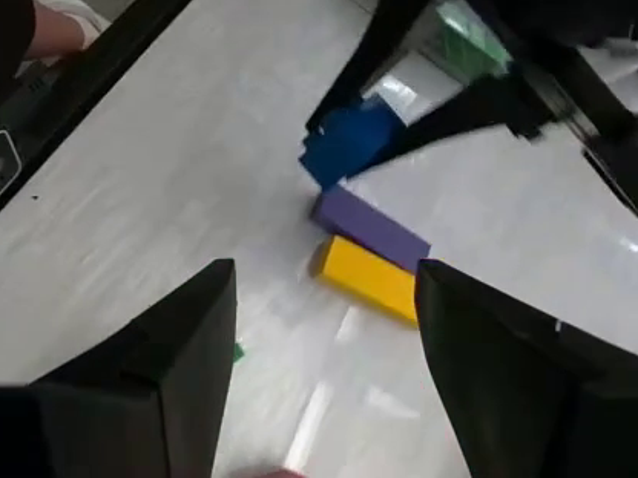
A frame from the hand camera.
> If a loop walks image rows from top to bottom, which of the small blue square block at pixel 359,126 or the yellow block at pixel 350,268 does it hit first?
the small blue square block
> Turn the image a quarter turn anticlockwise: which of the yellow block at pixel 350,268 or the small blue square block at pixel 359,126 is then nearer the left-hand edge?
the small blue square block
